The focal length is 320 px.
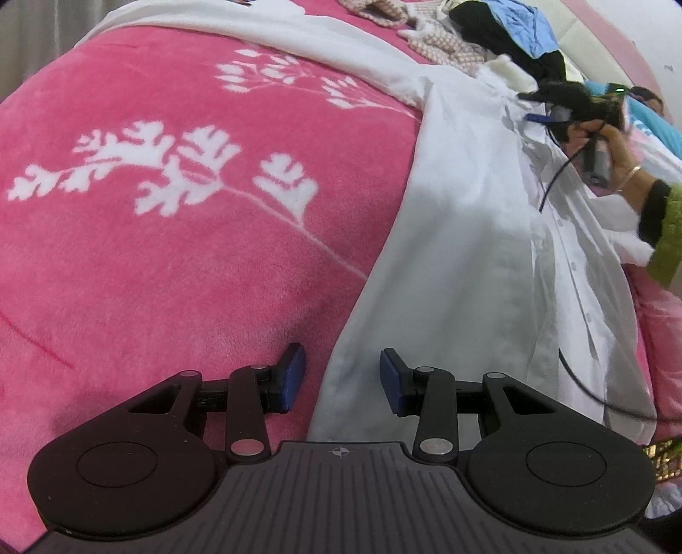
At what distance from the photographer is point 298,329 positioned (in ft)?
0.493

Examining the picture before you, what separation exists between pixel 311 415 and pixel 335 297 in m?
0.062

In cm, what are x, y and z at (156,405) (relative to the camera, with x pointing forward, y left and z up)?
(7.6, 5.5, -3.6)

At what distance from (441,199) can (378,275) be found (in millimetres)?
100

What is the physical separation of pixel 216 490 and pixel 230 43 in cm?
31.5

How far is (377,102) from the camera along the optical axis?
0.268 meters

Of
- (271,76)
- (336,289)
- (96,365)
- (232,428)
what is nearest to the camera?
(232,428)

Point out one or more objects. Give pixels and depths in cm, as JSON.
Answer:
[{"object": "white shirt", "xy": [460, 256], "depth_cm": 22.3}, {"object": "pink blanket", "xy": [171, 264], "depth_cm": 13.1}]

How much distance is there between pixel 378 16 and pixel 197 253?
1.762ft

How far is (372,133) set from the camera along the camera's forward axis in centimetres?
24.1

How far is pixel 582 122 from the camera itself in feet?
1.034

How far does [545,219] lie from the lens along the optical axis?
333 millimetres

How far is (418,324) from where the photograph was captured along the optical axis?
183 millimetres

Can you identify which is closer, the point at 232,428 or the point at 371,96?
the point at 232,428

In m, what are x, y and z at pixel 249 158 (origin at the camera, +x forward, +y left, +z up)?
(0.174, 0.057, 0.073)

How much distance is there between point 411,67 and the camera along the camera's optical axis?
0.321 metres

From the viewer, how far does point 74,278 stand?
0.105 metres

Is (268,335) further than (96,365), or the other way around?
(268,335)
